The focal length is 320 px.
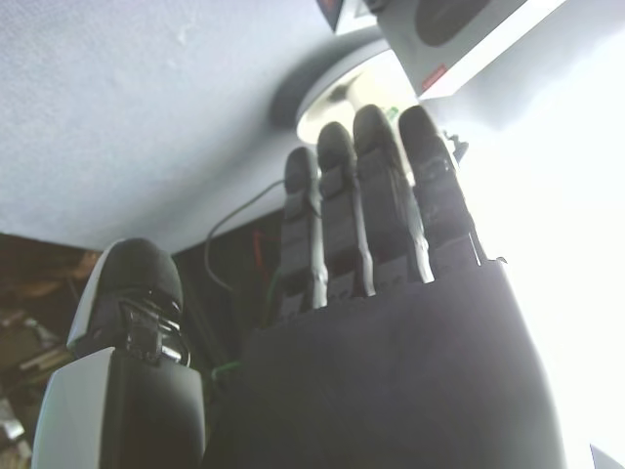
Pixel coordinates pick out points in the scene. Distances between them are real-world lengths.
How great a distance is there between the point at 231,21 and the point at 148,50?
0.190ft

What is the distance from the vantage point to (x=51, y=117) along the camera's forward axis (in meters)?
0.22

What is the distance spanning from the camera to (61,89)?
20.2 cm

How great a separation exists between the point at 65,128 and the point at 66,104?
30 mm

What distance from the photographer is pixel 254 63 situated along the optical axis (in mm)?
270

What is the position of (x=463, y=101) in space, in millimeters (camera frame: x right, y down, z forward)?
(228, -262, 568)

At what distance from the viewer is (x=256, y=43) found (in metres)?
0.25

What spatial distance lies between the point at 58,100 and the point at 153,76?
63mm

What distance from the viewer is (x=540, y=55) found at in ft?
1.49

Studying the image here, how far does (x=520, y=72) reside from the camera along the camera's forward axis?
488 millimetres

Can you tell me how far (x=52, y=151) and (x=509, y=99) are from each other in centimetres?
60.9

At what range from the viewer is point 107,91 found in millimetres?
223

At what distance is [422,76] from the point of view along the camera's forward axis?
0.21m

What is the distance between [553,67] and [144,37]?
52.7cm

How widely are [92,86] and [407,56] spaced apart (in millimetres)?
211

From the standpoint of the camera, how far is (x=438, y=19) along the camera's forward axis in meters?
0.19

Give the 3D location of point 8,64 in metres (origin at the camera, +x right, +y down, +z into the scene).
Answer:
(-0.178, -0.101, 0.169)

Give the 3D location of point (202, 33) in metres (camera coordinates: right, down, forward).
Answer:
(-0.088, -0.145, 0.214)
